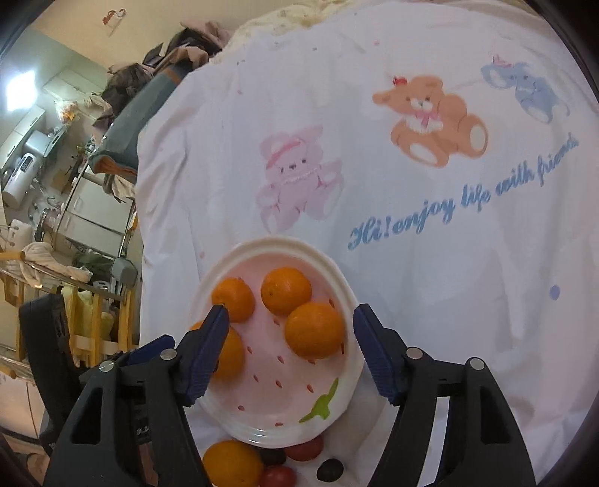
Between the surface at 403,117 and the surface at 371,416, which is at greater depth?
The surface at 403,117.
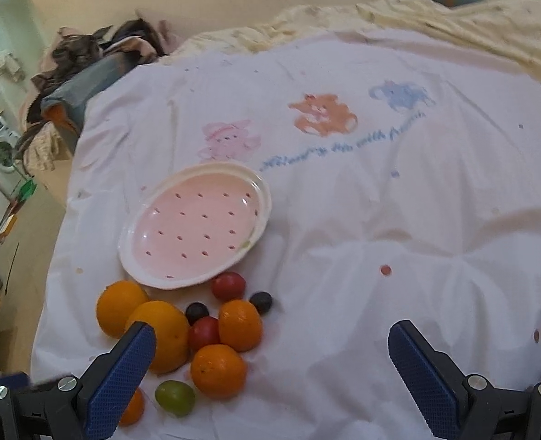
Between the surface at 433,308 and the surface at 148,357, which is at greater depth?
The surface at 433,308.
